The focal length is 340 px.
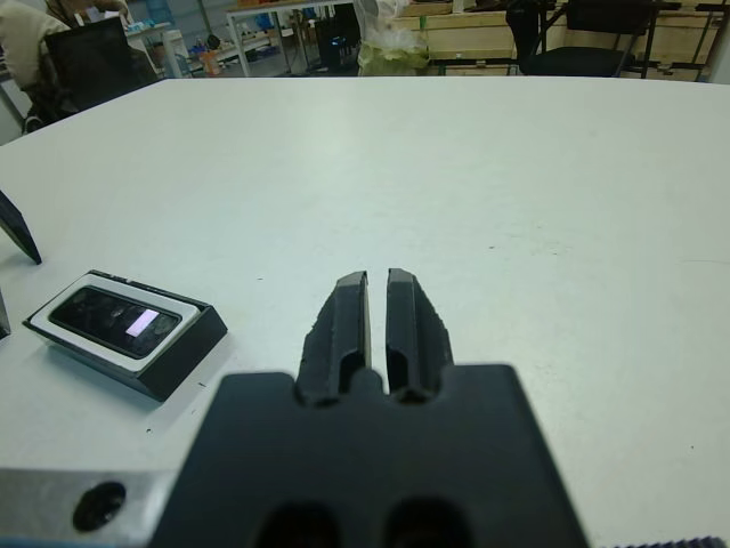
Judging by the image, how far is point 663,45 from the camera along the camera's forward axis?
1716 mm

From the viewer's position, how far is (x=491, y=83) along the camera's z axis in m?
0.508

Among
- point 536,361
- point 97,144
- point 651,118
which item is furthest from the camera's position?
point 97,144

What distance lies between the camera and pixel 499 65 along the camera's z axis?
6.521ft

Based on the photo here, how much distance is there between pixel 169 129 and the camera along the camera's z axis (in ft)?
1.647

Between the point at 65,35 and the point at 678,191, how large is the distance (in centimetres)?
217.7

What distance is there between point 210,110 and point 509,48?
2.011m

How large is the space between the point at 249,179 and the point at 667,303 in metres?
0.347

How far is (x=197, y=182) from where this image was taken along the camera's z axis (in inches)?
13.80

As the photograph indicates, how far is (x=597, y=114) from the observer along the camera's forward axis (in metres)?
0.379

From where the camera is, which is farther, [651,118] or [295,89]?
[295,89]

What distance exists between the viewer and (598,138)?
33.0 cm

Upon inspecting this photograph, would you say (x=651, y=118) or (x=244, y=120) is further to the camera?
(x=244, y=120)

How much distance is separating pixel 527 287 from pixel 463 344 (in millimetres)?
57

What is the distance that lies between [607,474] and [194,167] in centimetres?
43.9

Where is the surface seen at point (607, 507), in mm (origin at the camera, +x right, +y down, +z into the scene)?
(81, 75, 117)

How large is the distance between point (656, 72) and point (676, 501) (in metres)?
2.555

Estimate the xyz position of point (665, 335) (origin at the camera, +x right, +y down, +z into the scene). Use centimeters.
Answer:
(14.1, 2.1, 16.3)

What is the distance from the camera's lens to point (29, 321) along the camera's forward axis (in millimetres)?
187

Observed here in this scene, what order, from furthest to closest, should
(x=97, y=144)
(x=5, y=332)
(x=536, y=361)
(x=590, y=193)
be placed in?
(x=97, y=144)
(x=590, y=193)
(x=5, y=332)
(x=536, y=361)

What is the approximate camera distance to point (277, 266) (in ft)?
0.764

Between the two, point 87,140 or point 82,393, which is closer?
point 82,393

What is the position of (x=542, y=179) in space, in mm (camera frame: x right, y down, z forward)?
(137, -94, 281)
